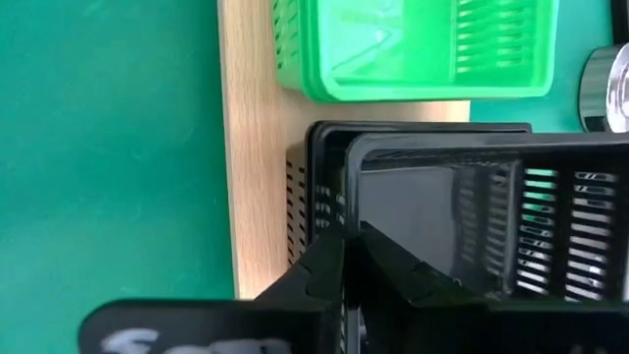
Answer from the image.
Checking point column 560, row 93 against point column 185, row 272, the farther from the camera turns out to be point column 560, row 93.
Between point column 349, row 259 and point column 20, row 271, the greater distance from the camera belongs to point column 20, row 271.
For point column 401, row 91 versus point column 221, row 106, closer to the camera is point column 401, row 91.
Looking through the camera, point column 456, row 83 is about 207 millimetres away.
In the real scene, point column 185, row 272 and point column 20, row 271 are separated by 81 millimetres, point to point.
